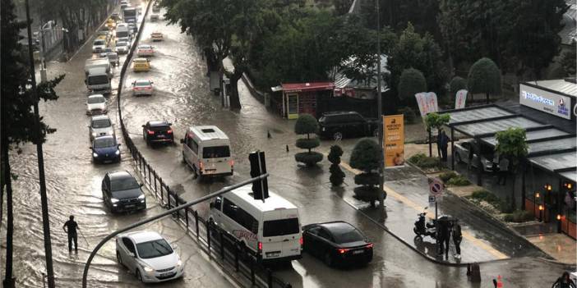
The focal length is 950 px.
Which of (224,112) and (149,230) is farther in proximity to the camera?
(224,112)

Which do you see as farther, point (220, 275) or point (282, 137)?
point (282, 137)

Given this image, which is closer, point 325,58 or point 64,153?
point 64,153

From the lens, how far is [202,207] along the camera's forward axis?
4484cm

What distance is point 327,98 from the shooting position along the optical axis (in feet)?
216

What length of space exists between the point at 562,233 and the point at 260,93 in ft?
130

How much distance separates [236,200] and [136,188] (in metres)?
9.08

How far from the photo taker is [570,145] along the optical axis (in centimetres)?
4397

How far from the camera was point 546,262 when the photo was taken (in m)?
36.7

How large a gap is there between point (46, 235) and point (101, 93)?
46397 millimetres

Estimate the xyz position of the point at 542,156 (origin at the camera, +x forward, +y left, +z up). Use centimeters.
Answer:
(4284, -1147, -56)

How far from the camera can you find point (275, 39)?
71875 millimetres

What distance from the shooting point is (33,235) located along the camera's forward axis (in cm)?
4141

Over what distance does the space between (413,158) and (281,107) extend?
1818 cm

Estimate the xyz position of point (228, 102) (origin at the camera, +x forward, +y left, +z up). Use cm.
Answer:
(7319, 465, 316)

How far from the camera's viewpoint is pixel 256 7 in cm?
7031

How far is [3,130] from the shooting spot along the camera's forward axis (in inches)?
1315

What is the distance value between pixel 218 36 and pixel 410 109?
1566cm

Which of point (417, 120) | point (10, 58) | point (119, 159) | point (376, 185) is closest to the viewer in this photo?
point (10, 58)

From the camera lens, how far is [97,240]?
4053cm

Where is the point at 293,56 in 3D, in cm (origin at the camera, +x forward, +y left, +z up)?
(6994, -39, 647)

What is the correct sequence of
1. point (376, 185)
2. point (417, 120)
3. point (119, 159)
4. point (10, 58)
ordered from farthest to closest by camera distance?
point (417, 120)
point (119, 159)
point (376, 185)
point (10, 58)

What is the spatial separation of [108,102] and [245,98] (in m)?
10.8
